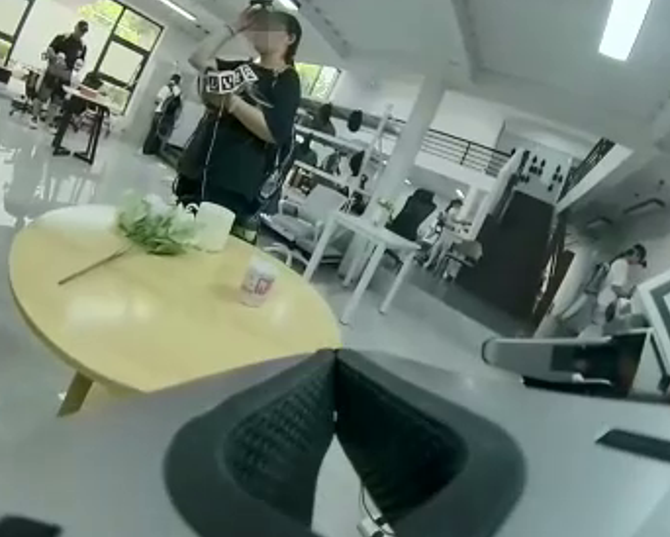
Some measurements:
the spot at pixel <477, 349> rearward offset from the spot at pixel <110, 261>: 2.694 metres
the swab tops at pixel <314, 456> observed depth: Not in the image
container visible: Yes
